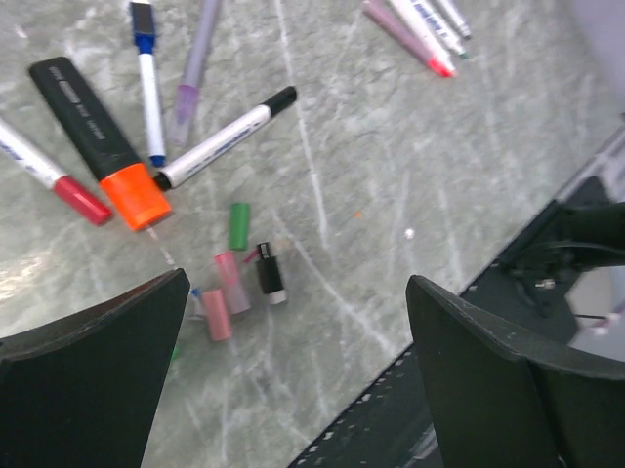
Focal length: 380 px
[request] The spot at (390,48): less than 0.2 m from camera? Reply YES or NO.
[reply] NO
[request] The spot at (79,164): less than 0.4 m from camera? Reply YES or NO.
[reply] YES
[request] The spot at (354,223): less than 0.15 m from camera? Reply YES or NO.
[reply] NO
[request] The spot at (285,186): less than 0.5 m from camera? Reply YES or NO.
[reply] YES
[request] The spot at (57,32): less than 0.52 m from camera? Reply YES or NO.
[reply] YES
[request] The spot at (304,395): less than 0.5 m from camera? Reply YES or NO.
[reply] YES
